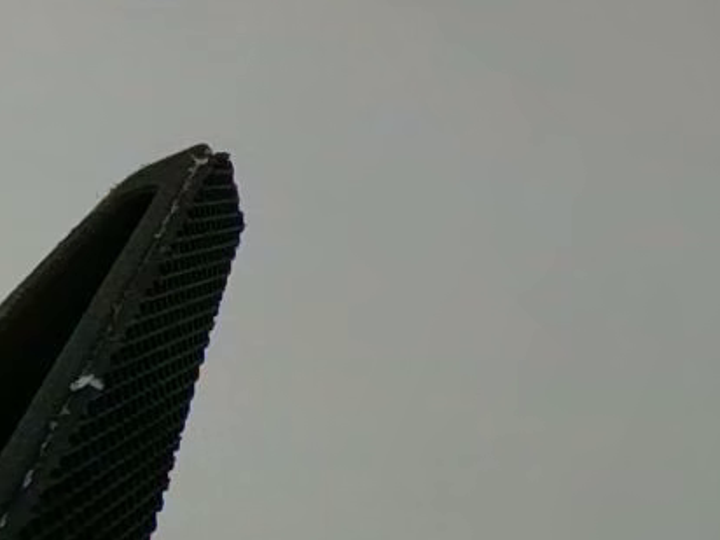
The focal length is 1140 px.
**Question:** I want to know how far the spot at pixel column 657, row 516 is from the camera. (in inches)
**Answer:** 9.9

**Question:** Along the viewing direction, how far away is the spot at pixel column 70, row 502, in inches?
**Answer:** 3.7

**Question:** Between the spot at pixel column 546, row 450 and the spot at pixel column 149, row 14, how much farther out is the latter, in inches?
**Answer:** 6.4

**Question:** Which of these is closer to the viewer: the spot at pixel column 194, row 224 or the spot at pixel column 409, row 448?
**Answer:** spot at pixel column 194, row 224

